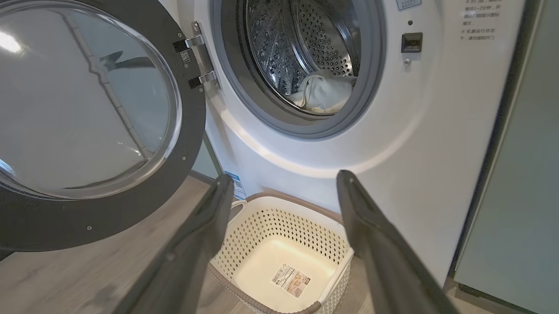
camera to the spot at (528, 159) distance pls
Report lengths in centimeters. Approx. 25.6 centimeters.
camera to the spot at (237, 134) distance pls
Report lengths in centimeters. Approx. 58.6 centimeters.
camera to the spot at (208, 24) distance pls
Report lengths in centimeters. Approx. 46.8 centimeters.
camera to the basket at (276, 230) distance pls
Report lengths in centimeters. Approx. 67.3 centimeters.
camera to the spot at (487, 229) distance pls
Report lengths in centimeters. Approx. 33.5 centimeters.
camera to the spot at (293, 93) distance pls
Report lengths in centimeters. Approx. 57.4 centimeters.
